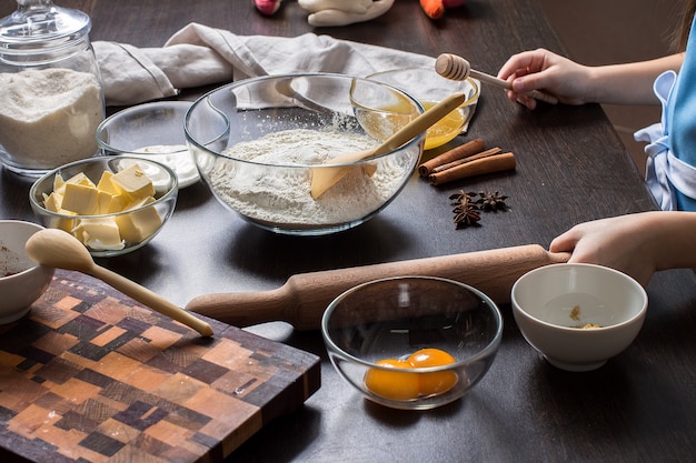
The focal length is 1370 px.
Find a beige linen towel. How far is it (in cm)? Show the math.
Pixel: (234, 62)
Endpoints: (100, 69), (434, 59)
Span in pixels = sqrt((434 - 100)^2 + (69 - 59)^2) = 334 px
Actual span ≈ 44.7 cm
Depth = focal length * actual span / span in pixels = 1370 * 44.7 / 334 = 183.4 cm
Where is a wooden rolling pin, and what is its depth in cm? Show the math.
Pixel: (329, 284)
Endpoints: (186, 308), (569, 254)
Span in pixels = sqrt((569 - 186)^2 + (308 - 254)^2) = 387 px
Actual span ≈ 36.3 cm
Depth = focal length * actual span / span in pixels = 1370 * 36.3 / 387 = 128.5 cm
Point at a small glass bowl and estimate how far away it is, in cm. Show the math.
Pixel: (408, 334)
Endpoints: (324, 339), (501, 336)
Span in pixels = sqrt((501 - 324)^2 + (339 - 336)^2) = 177 px
Actual span ≈ 16.1 cm
Depth = focal length * actual span / span in pixels = 1370 * 16.1 / 177 = 124.6 cm
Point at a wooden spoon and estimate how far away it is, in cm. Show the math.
Pixel: (82, 262)
Endpoints: (31, 235), (211, 331)
Span in pixels = sqrt((211 - 31)^2 + (331 - 235)^2) = 204 px
Actual span ≈ 18.4 cm
Depth = focal length * actual span / span in pixels = 1370 * 18.4 / 204 = 123.6 cm
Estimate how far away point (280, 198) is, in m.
1.39
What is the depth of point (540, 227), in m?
1.46
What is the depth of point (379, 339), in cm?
124.4
